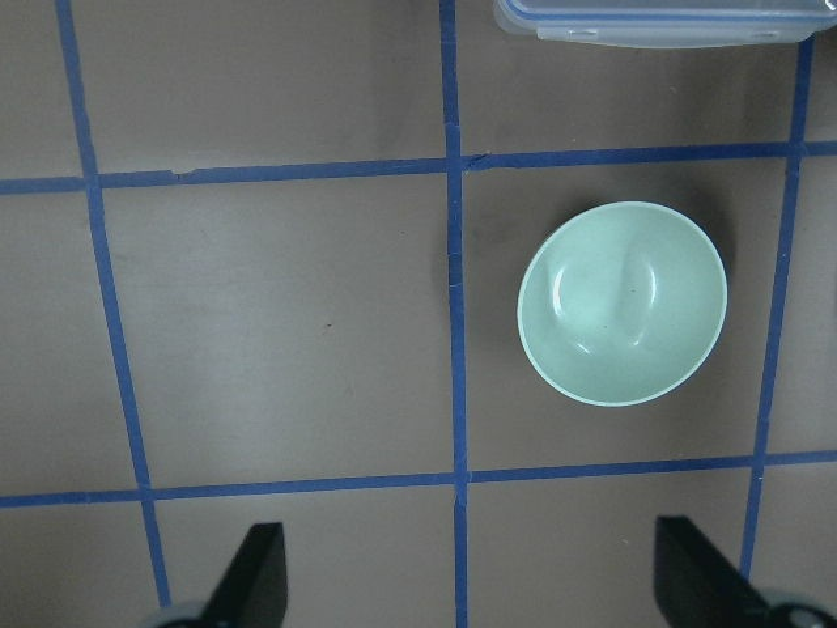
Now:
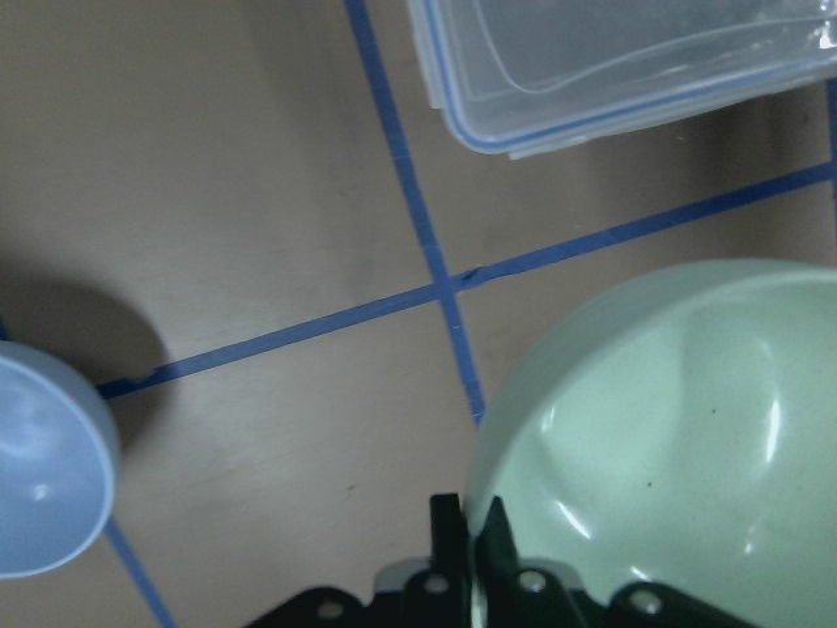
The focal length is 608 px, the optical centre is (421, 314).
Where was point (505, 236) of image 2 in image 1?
[514, 132]
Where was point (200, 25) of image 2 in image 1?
out of view
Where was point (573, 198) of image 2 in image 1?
[576, 115]
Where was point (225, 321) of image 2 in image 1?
[267, 143]
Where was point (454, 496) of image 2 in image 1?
on the gripper
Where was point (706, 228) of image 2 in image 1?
[677, 171]
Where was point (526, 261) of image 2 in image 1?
[526, 159]
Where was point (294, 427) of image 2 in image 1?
[297, 254]
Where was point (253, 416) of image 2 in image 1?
[265, 235]
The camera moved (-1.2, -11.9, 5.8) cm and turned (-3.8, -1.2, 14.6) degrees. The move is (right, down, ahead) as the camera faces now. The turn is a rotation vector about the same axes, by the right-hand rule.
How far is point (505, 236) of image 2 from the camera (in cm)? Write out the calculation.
Same point in image 1: (514, 132)
Lens distortion: small
With the camera's turn undone = (514, 132) rotated by (3.8, 1.2, -14.6) degrees = (474, 67)
Disparity in y = 67 - 236 = -169 px
Pixels from centre = 67 - 314 = -247 px
Depth = (focal length × move down - pixels from centre × move ahead) / disparity = (608 × (-11.9) - (-247) × 5.8) / (-169) = (-7235.2 - (-1432.6)) / (-169) = -5802.6 / (-169) = 34.3 cm
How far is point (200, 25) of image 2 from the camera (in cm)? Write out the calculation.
Same point in image 1: out of view, so can't triangulate
Depth ≈ 30.5 cm
